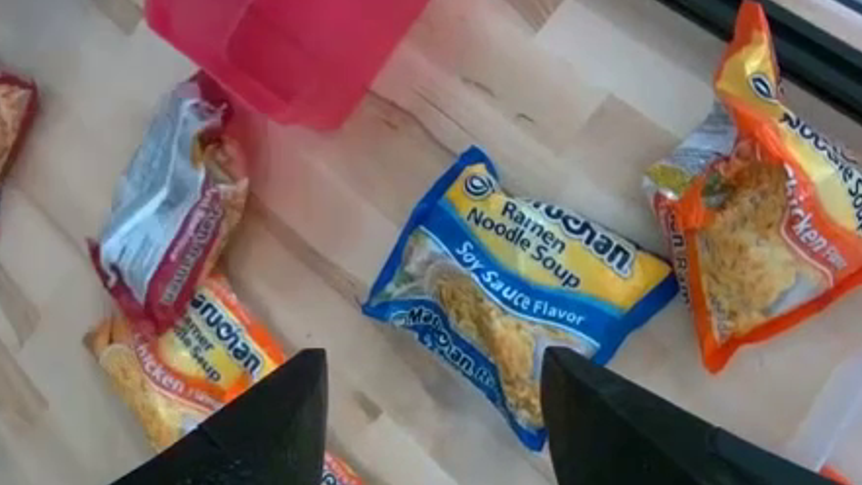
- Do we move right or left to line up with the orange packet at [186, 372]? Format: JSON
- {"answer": "left"}
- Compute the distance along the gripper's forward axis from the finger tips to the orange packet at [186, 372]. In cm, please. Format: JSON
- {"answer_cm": 24.8}
